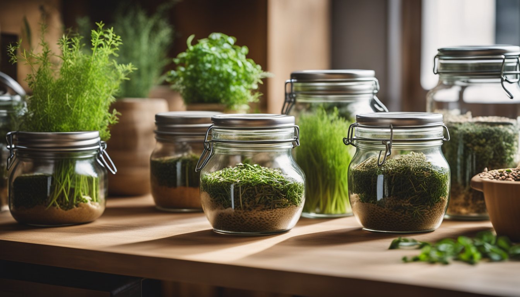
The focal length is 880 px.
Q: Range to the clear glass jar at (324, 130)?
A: 96.9cm
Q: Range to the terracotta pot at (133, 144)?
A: 112.7cm
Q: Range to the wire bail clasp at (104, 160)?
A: 97.5cm
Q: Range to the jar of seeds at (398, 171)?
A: 87.3cm
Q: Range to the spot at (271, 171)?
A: 88.5cm
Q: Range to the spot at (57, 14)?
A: 138.0cm
